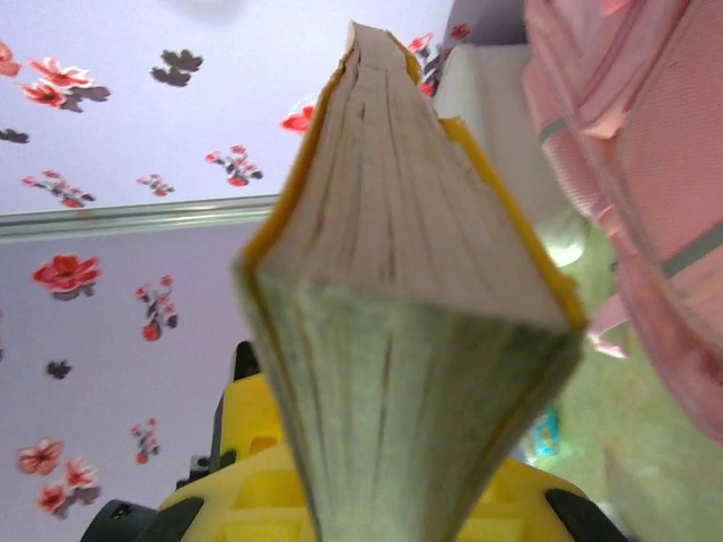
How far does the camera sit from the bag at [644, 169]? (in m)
0.231 m
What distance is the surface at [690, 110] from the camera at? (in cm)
19.7 cm
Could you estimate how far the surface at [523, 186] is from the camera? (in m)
0.391 m
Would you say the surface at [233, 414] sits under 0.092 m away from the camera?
No
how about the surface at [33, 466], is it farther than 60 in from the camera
No
